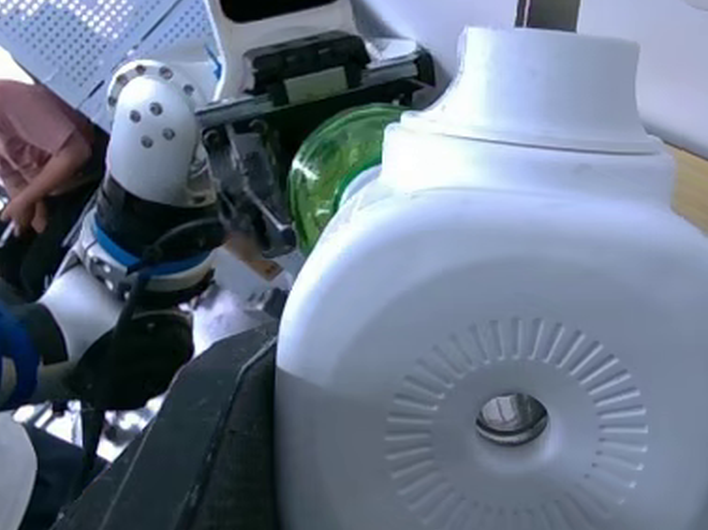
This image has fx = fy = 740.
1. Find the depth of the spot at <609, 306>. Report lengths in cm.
about 7.7cm
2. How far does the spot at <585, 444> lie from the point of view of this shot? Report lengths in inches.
about 3.2in
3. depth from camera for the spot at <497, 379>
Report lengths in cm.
about 8.2cm
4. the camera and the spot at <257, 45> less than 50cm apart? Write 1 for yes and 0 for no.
1
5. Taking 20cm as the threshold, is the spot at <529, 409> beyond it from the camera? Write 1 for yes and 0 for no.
0
